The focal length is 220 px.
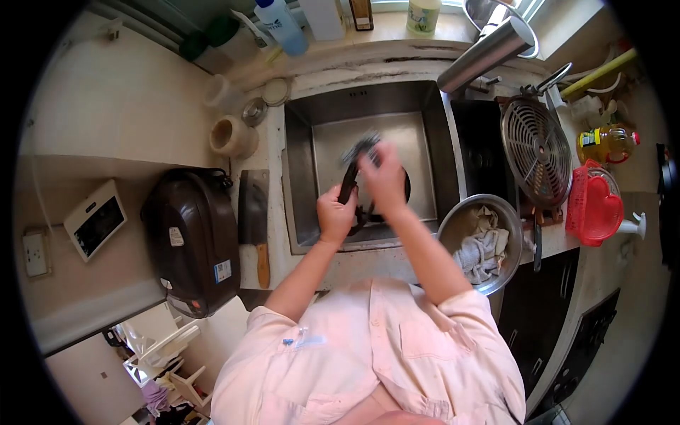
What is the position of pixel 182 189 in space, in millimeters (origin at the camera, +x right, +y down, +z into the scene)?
(-356, -60, 377)

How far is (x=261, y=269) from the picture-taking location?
0.53m

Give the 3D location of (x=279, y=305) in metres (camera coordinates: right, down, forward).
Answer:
(-0.114, 0.157, 0.350)

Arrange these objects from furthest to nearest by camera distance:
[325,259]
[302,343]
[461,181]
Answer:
[461,181]
[325,259]
[302,343]

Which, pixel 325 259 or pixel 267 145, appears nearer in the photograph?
pixel 325 259

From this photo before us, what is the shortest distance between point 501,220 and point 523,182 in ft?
0.37

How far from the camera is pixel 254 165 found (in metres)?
0.54

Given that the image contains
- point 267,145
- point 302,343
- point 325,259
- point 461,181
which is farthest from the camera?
point 267,145

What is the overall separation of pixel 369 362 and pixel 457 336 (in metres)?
0.12

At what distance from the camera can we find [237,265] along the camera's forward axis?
50.5 cm

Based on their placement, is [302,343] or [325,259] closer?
[302,343]

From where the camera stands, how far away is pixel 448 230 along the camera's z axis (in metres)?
0.45

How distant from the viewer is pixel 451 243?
0.46 m

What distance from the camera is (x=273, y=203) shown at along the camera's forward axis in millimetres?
532

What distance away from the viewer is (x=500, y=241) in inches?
16.42

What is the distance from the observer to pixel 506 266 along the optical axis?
0.41 meters

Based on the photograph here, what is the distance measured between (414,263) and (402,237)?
0.161 ft

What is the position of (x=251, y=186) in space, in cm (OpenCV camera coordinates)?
(-24.9, -8.1, 54.1)

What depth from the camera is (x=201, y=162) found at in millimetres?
448

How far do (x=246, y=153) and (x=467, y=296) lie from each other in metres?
0.58

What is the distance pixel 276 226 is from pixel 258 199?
87mm

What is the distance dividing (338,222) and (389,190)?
0.10m
